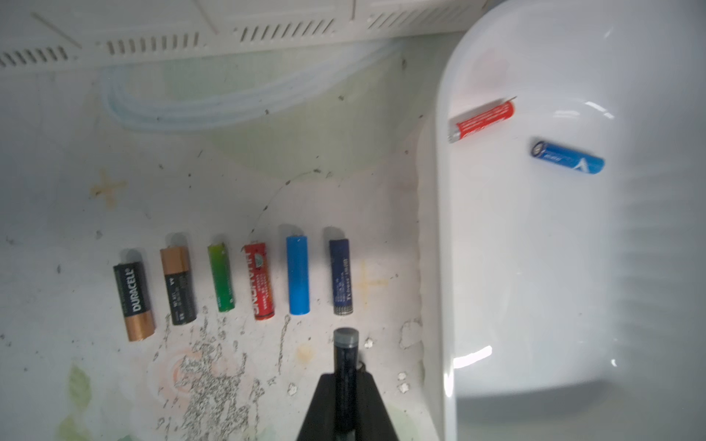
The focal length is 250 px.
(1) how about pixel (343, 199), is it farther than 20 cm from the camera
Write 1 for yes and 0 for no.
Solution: 0
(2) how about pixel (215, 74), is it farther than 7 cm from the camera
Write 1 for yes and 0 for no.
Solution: 1
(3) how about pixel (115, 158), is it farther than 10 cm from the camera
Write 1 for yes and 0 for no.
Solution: 1
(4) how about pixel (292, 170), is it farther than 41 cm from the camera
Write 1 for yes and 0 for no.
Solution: 0
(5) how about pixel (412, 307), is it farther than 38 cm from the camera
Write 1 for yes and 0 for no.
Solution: 0
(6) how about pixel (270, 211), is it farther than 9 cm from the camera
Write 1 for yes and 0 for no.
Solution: 1
